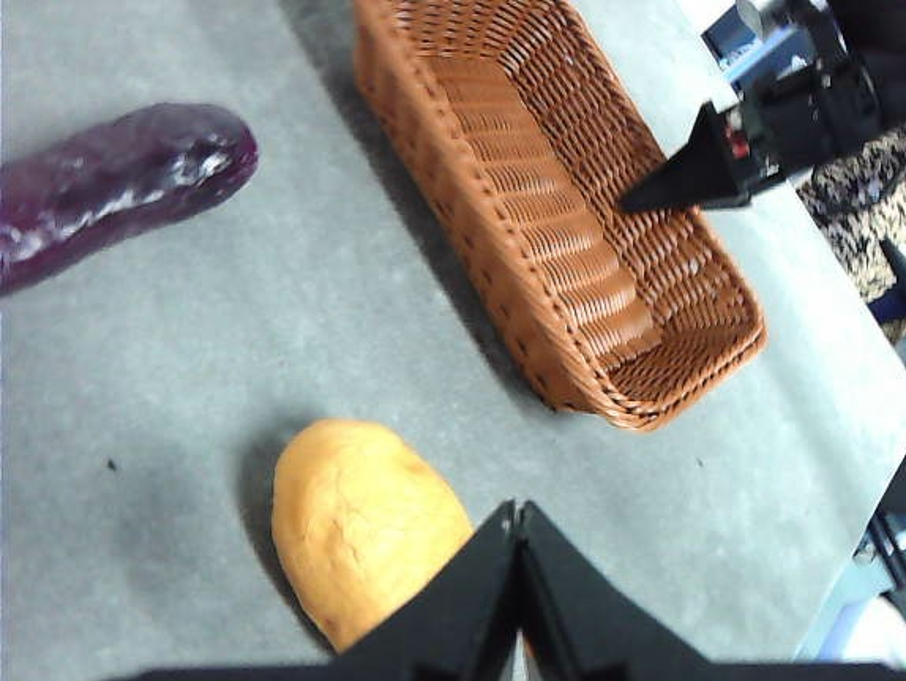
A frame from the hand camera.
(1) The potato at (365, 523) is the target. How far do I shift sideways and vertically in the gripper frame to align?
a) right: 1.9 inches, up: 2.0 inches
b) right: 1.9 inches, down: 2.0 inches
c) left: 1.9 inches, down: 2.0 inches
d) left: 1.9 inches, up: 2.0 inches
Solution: c)
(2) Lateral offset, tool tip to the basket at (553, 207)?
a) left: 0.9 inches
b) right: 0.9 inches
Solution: b)
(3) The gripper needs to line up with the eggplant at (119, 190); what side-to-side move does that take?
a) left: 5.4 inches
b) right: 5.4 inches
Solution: a)
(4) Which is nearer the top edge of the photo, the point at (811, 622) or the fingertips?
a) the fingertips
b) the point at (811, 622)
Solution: a)
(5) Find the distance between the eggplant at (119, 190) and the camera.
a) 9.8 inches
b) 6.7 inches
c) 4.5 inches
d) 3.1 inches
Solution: a)
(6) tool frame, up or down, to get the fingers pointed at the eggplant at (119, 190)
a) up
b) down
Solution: a)
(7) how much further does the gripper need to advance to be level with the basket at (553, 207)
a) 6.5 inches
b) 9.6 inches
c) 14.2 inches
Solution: c)
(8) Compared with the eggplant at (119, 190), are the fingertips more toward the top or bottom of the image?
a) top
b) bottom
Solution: b)
